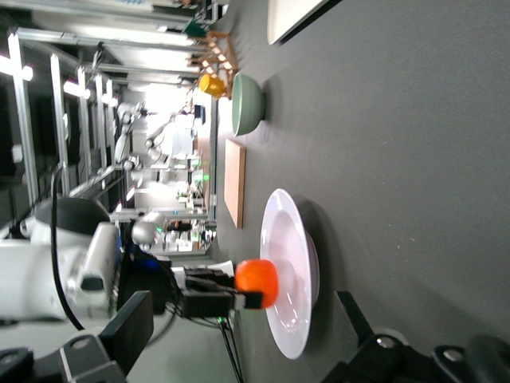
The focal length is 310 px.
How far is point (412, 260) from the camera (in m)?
0.222
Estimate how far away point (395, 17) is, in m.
0.240
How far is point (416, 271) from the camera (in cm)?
21.8
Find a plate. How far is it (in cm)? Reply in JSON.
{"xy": [291, 279], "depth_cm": 44.6}
